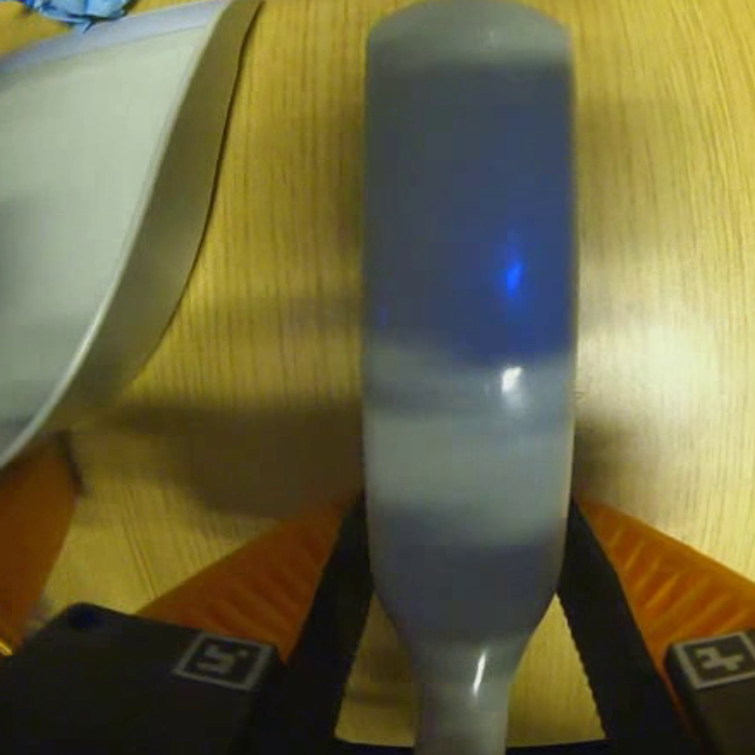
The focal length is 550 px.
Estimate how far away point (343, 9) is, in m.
0.130
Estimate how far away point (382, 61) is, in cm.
9.9
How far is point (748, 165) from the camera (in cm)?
12.5
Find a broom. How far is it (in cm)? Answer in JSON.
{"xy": [470, 284], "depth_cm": 9.7}
